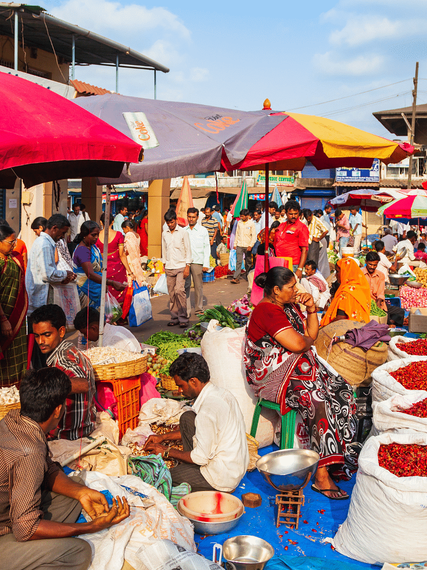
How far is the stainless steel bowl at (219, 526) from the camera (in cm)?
375.0
